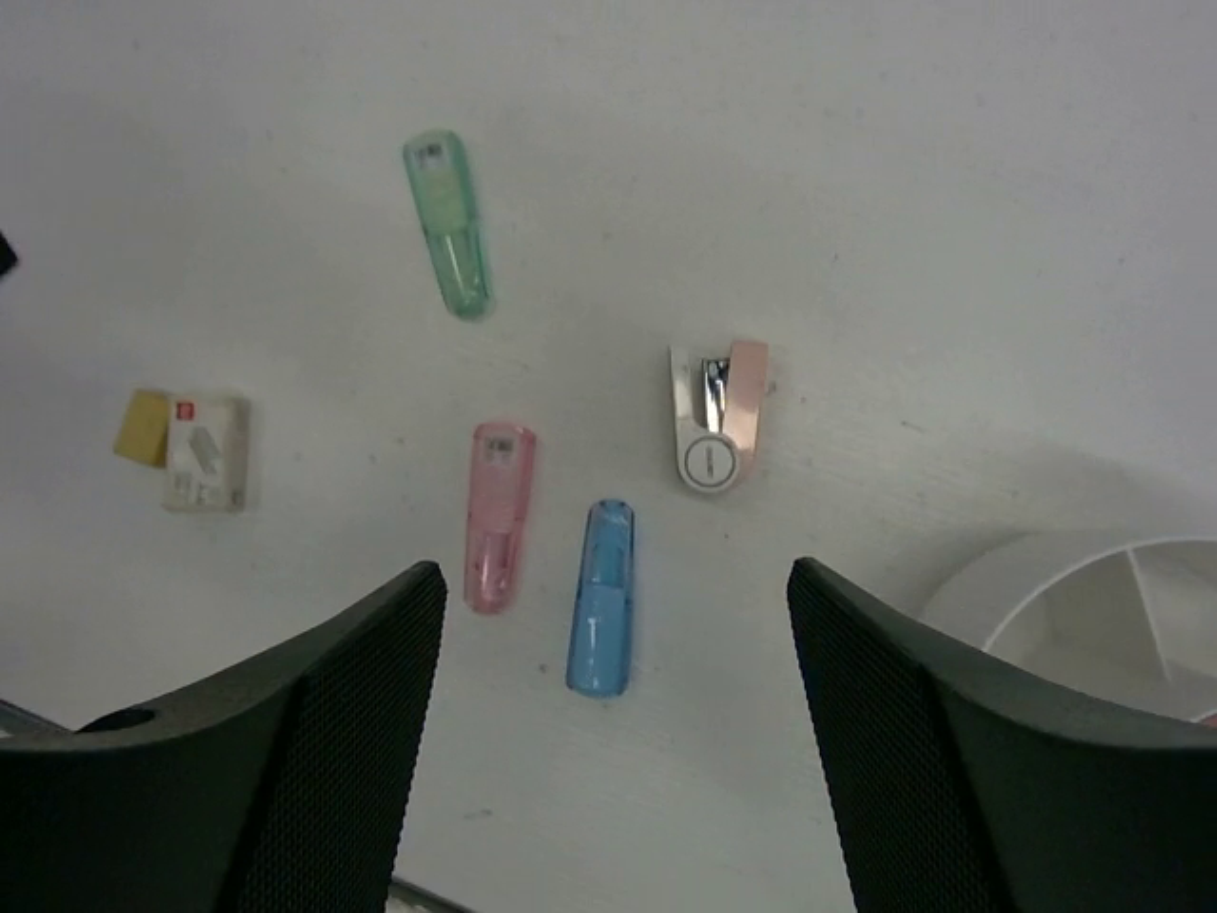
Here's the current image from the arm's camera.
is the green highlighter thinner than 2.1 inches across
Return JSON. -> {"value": true}
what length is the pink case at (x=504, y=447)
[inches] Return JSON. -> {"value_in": 3.3}
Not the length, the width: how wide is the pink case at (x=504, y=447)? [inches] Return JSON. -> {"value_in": 1.0}
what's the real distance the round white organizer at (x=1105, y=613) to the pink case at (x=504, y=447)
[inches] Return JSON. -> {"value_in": 9.2}
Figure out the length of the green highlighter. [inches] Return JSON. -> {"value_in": 3.4}
